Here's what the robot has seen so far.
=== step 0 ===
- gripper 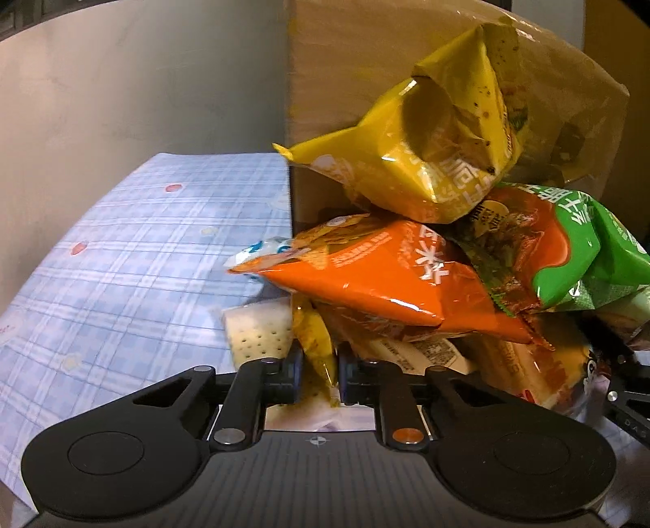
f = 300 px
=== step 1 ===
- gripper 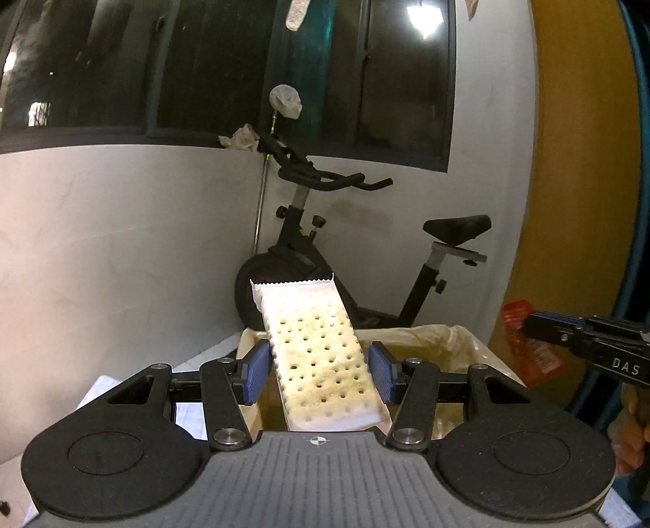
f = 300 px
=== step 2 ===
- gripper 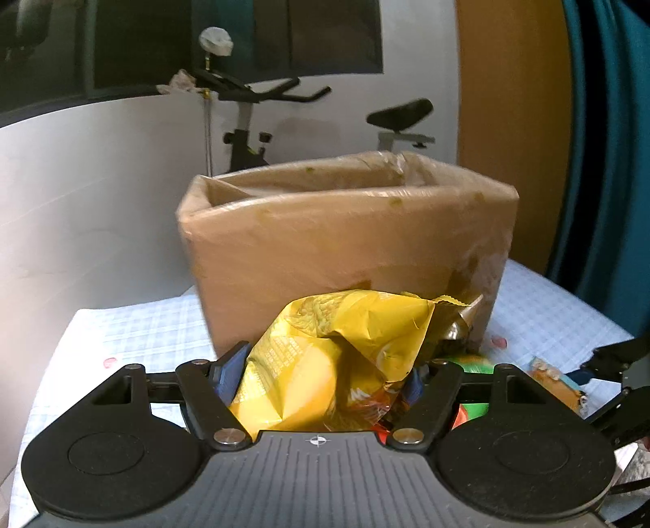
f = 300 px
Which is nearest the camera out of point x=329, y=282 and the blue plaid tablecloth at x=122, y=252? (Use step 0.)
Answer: point x=329, y=282
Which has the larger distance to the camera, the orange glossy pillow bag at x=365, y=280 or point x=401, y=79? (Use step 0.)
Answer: point x=401, y=79
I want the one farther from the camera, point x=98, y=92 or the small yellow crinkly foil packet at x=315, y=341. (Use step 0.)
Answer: point x=98, y=92
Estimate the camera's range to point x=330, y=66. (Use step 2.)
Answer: approx. 123 cm
